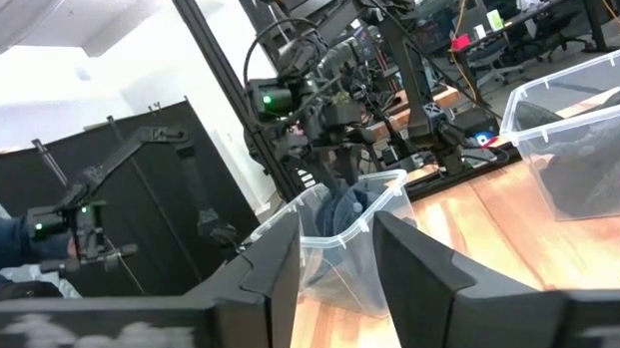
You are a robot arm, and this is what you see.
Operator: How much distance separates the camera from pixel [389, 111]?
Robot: The depth is 1842 millimeters.
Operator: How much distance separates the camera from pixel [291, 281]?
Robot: The depth is 80 millimeters.
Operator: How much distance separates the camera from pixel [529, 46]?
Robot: The depth is 4711 millimeters.
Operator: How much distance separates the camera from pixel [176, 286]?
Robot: The depth is 2997 millimeters.
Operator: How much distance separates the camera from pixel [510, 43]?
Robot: The depth is 4797 millimeters.
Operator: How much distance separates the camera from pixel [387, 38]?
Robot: The depth is 671 millimeters.
